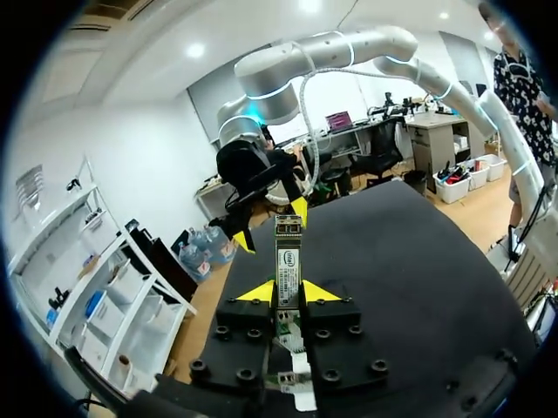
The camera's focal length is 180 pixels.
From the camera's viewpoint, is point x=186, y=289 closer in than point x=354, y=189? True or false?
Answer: true
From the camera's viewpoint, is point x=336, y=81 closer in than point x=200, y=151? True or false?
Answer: true
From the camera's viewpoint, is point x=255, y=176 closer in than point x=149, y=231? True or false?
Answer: true
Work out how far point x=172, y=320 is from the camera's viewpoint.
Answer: The camera is separated from point x=172, y=320 by 1.14 meters.
